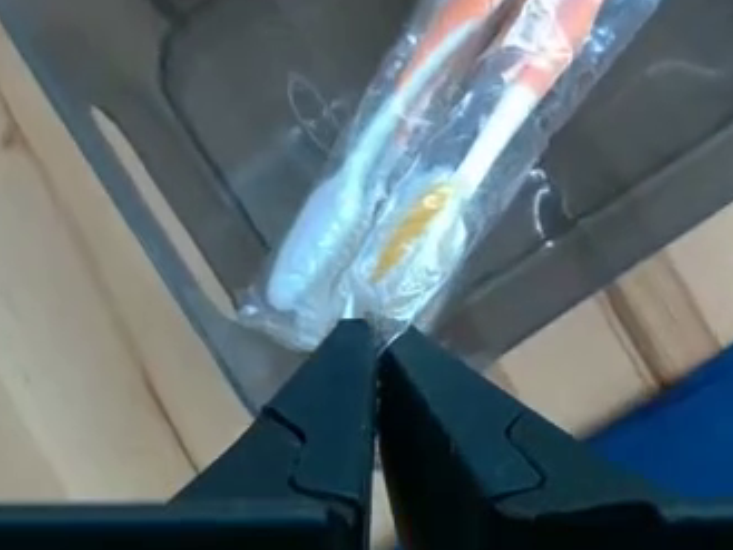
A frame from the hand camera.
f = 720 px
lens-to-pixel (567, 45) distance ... 158 mm
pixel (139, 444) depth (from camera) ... 220 mm
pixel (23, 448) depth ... 220 mm
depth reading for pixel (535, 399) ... 221 mm
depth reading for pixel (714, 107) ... 216 mm
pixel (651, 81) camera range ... 216 mm
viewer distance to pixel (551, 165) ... 218 mm
